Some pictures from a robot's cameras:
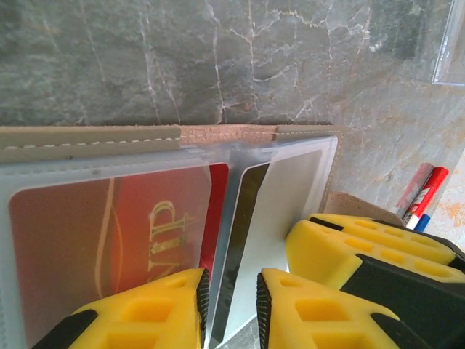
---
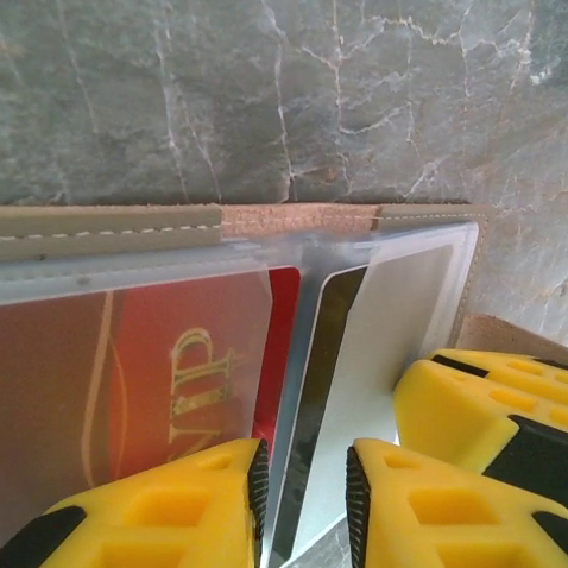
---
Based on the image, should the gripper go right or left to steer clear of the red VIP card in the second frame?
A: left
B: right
B: right
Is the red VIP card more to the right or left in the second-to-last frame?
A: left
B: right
A: left
